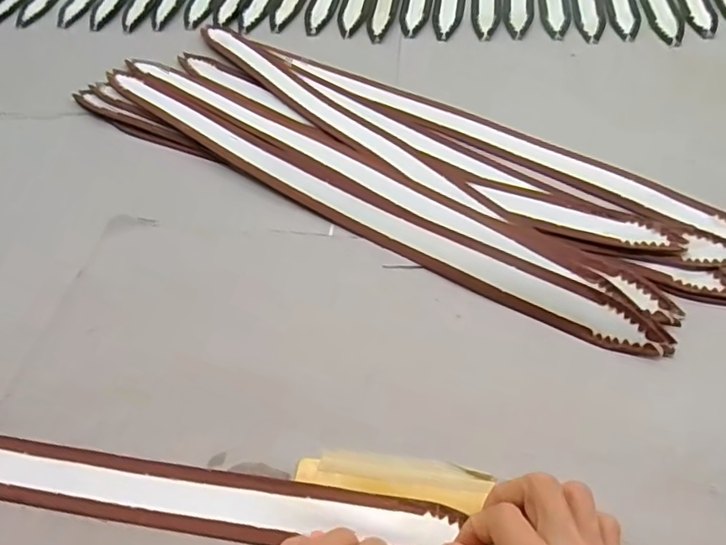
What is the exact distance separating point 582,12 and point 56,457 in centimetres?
66.8

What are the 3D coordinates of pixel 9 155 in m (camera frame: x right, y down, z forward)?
(-0.329, -0.110, 0.559)

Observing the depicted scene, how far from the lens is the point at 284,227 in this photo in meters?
0.477

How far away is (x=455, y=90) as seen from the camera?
59.4cm

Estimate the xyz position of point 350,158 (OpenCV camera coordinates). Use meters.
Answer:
(-0.010, -0.101, 0.512)

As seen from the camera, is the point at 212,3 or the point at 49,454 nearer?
the point at 49,454

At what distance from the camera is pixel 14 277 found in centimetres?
47.1

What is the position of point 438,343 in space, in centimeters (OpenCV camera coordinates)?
(5.4, 5.1, 40.9)

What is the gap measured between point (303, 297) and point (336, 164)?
0.444 feet

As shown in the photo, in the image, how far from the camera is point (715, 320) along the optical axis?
389 mm

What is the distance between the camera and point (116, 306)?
1.467ft

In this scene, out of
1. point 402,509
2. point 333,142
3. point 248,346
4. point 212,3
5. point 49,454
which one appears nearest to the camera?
point 402,509

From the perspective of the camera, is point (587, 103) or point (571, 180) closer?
point (571, 180)

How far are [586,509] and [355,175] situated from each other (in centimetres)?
31.8

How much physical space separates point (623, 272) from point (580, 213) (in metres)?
0.064

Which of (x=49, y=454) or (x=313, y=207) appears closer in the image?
(x=49, y=454)

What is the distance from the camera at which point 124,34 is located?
705mm

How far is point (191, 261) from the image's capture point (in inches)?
18.48

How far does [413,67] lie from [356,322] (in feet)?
1.062

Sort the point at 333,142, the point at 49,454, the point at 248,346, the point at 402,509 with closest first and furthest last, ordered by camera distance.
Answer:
1. the point at 402,509
2. the point at 49,454
3. the point at 248,346
4. the point at 333,142

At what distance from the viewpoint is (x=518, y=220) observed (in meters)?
0.446

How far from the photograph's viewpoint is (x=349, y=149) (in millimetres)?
520

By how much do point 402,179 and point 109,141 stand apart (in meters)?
0.281
